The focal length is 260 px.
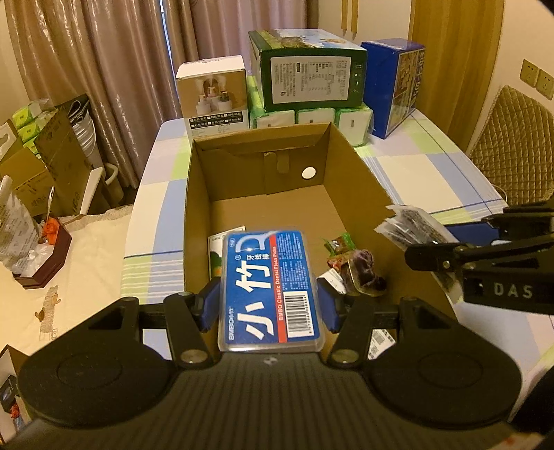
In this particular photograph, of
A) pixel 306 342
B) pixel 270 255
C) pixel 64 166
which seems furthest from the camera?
pixel 64 166

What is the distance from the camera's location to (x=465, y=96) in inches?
28.49

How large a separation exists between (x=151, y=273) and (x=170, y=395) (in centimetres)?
34.9

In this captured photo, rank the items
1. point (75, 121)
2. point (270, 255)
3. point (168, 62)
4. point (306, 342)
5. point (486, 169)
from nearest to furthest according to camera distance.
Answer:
1. point (306, 342)
2. point (270, 255)
3. point (486, 169)
4. point (75, 121)
5. point (168, 62)

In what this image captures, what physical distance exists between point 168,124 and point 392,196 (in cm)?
59.7

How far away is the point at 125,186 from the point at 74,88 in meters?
0.775

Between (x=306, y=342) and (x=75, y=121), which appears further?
(x=75, y=121)

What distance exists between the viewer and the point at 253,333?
0.382 feet

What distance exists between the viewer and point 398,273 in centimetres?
25.3

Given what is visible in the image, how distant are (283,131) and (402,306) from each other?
325mm

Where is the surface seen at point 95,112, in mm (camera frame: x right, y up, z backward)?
(-1022, 626, -1163)

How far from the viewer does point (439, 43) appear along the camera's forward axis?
1.820ft

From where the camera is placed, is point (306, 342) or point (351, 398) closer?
point (351, 398)

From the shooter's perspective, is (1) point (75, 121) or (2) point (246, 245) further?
(1) point (75, 121)

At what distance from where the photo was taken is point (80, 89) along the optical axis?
1.074 meters

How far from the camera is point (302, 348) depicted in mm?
110

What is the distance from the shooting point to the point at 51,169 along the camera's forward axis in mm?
724

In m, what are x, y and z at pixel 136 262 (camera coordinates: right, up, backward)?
(-0.212, -0.068, -0.367)

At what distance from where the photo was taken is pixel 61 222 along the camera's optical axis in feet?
2.591

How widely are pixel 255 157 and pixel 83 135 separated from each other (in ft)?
4.021

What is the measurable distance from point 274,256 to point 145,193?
0.413 meters

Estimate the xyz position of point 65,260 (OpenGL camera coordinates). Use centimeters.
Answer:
(-71.8, -14.3, -69.2)

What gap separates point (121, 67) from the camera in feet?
3.596
